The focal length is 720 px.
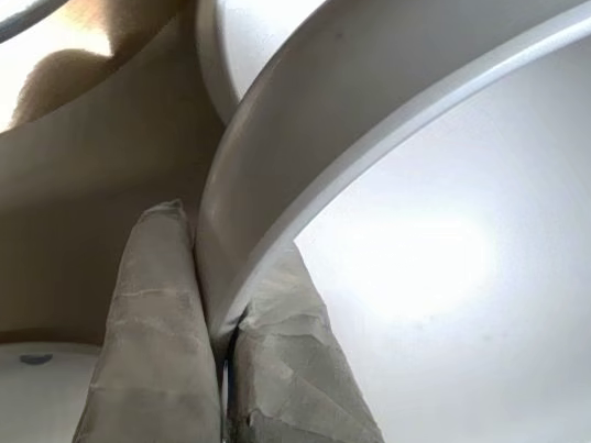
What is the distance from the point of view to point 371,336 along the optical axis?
0.195m

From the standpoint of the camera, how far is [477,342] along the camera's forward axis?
0.201 metres

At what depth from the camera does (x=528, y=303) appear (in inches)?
7.83

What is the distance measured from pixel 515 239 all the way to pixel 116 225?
0.131m

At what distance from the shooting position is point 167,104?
0.256m

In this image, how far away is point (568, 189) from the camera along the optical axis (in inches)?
7.32

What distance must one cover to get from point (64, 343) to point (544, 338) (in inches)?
6.00

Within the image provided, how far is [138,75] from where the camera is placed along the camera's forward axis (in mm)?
250

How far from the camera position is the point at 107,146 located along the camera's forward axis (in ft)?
0.813

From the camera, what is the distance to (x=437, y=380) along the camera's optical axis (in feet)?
0.655

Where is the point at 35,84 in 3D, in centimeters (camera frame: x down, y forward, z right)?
(-4.6, 22.8, -8.6)

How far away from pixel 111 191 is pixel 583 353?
15.3cm

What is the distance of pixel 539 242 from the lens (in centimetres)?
19.3

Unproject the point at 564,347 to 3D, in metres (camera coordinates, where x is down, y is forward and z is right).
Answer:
(0.033, 0.200, 0.067)

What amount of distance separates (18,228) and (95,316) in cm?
4.4

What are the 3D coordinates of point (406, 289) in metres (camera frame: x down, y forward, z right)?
(0.018, 0.196, 0.028)

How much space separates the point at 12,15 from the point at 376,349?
0.491 feet

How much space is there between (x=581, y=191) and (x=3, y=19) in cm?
17.0
